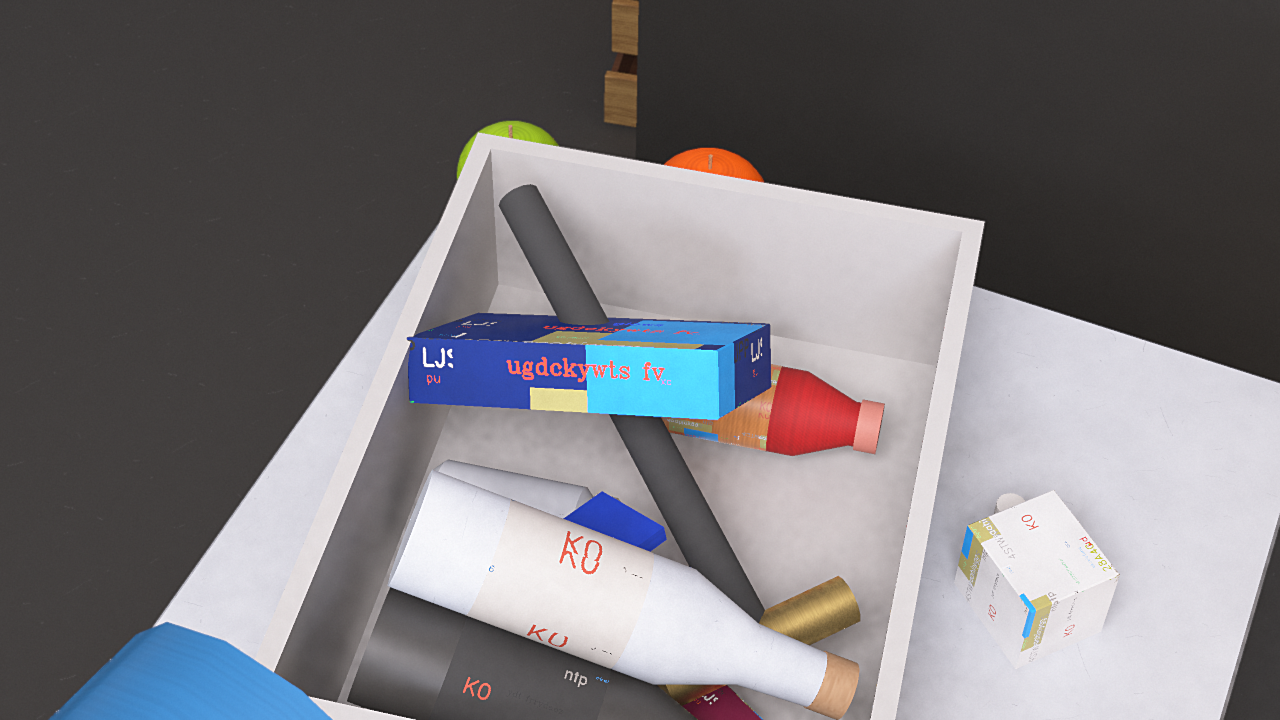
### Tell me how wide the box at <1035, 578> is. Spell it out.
three inches

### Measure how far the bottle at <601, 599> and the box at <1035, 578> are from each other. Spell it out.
ten inches

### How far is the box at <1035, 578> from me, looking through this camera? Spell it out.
forty-three inches

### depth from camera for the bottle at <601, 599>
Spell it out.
thirty-eight inches

